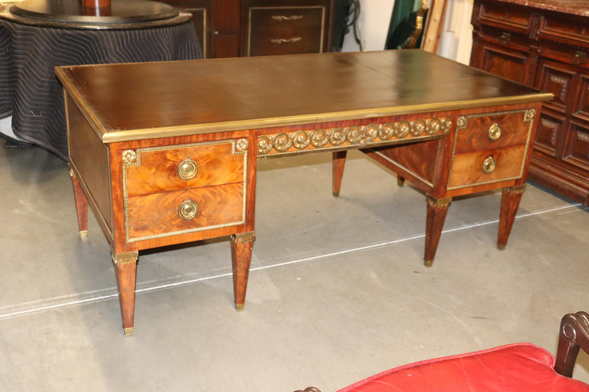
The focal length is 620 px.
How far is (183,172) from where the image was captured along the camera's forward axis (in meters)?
1.75

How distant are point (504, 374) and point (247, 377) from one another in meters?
0.76

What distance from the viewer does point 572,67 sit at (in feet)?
9.16

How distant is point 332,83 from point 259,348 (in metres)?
0.95

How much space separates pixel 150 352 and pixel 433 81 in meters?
1.37

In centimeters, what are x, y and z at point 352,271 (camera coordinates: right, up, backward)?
(22, -28, -234)

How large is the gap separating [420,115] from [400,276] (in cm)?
63

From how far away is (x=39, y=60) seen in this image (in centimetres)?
273

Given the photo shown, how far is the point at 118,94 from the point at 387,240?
124 cm

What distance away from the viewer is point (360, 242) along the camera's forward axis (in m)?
2.56

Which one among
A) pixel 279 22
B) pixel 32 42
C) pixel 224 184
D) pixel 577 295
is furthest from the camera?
pixel 279 22

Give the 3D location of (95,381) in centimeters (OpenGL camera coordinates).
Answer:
(-55, -51, -173)

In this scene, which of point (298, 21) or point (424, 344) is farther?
point (298, 21)

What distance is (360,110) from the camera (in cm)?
193

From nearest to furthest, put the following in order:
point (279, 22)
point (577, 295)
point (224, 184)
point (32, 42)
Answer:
point (224, 184) < point (577, 295) < point (32, 42) < point (279, 22)

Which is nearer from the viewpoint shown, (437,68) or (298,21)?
(437,68)

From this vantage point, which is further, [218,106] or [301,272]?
[301,272]

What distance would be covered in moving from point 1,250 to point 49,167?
2.69ft

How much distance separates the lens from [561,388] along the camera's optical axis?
49.3 inches

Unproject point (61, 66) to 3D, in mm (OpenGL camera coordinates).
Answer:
(-821, 455, -2197)

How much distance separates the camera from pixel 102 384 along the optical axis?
1.72 meters

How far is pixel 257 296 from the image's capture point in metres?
2.16

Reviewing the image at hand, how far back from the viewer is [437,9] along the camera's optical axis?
4.02 m
